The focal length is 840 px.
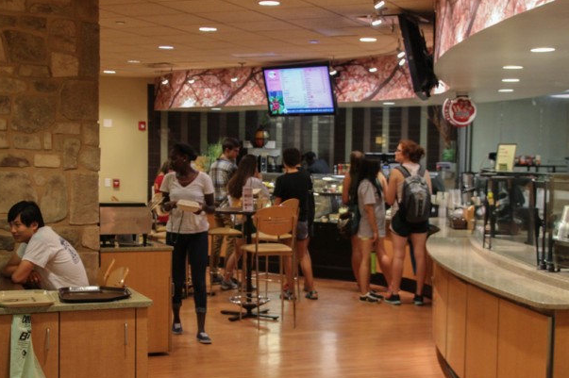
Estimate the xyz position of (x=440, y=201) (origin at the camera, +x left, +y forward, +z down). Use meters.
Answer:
(-1.85, 9.99, 0.15)

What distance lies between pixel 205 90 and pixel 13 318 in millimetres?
9461

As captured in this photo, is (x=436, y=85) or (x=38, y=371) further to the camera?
(x=436, y=85)

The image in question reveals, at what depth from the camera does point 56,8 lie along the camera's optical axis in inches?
234

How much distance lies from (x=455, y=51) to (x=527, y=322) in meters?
2.30

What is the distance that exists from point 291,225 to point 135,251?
1821 mm

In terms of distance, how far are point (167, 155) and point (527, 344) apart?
1044 centimetres

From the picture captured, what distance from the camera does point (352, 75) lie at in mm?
11269

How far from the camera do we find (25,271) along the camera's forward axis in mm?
4660

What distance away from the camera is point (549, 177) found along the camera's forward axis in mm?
4829

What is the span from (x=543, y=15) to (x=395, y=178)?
14.7ft

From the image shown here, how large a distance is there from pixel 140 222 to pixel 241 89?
21.2 feet

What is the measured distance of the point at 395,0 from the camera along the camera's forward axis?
6.97 m

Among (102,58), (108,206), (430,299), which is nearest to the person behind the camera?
(108,206)

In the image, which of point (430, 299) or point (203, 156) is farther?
point (203, 156)

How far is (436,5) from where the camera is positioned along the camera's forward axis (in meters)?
6.69

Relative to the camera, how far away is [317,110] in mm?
11322

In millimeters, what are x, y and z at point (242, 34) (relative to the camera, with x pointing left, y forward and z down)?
(439, 8858, -1632)

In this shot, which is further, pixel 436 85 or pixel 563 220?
pixel 436 85

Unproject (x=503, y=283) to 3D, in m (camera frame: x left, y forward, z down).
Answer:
(-1.23, 4.73, 0.53)

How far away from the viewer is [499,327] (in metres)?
4.63

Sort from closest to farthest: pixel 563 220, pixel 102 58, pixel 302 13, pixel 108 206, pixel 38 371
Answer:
pixel 38 371, pixel 563 220, pixel 108 206, pixel 302 13, pixel 102 58

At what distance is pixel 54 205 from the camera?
5.93m
